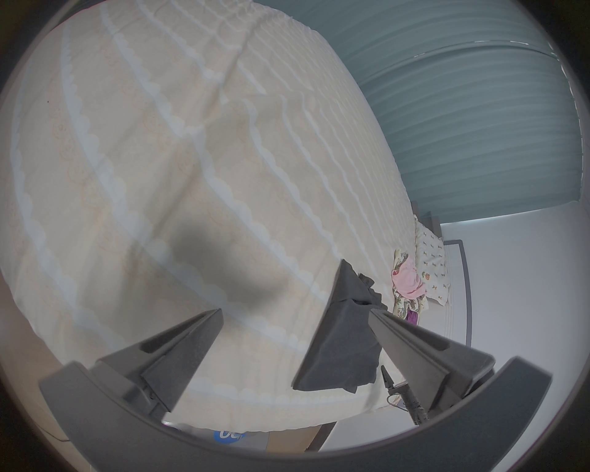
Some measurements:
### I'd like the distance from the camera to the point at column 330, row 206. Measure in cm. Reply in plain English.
Around 26.5cm.

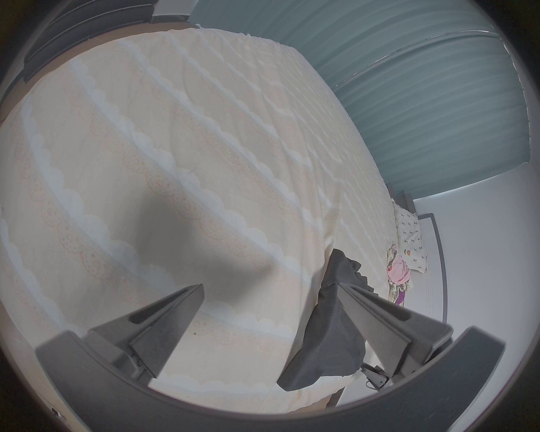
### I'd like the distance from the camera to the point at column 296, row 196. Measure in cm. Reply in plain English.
Around 20.4cm.

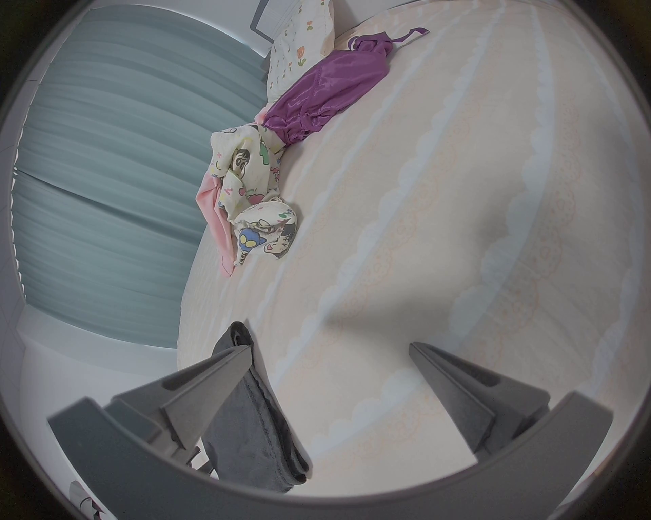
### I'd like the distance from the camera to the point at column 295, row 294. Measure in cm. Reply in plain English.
Around 16.5cm.

